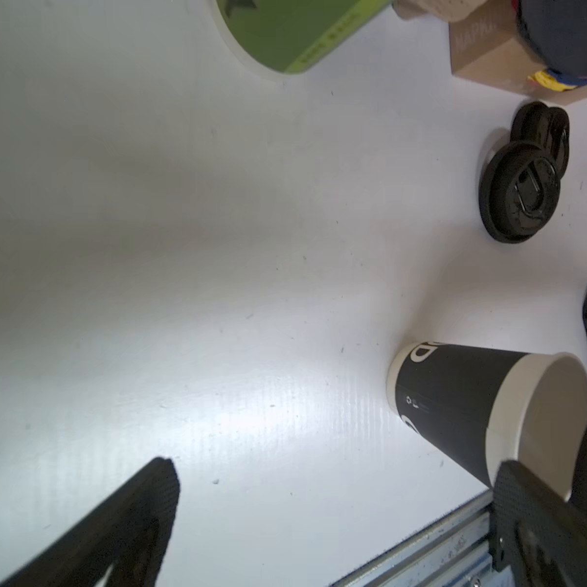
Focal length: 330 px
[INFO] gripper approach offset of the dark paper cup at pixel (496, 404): 2.8 inches
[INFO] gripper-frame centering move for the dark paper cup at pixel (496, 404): right 3.4 inches, down 1.6 inches
